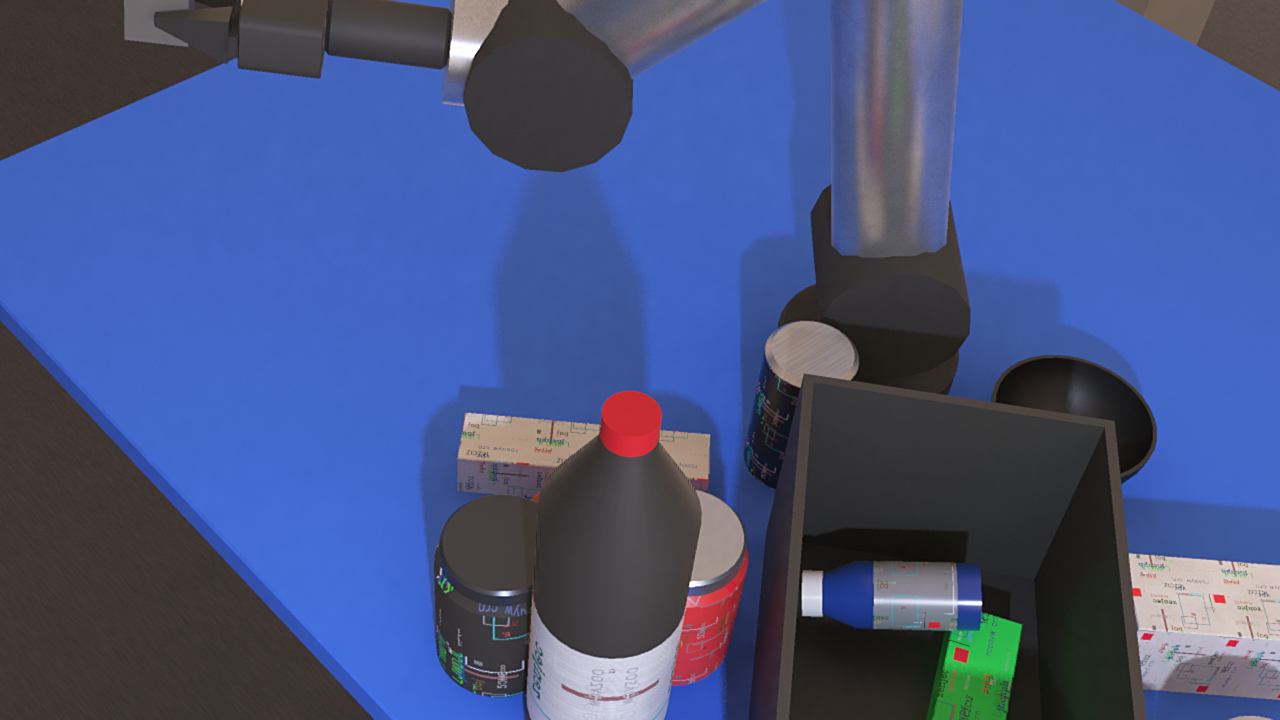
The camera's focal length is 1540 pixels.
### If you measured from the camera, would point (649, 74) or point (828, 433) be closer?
Point (828, 433).

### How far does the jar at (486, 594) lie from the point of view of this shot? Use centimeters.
Approximately 92.0 centimeters.

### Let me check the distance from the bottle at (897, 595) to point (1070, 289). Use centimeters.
Approximately 43.4 centimeters.

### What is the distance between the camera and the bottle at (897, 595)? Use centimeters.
Approximately 99.8 centimeters.

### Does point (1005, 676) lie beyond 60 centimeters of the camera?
Yes.

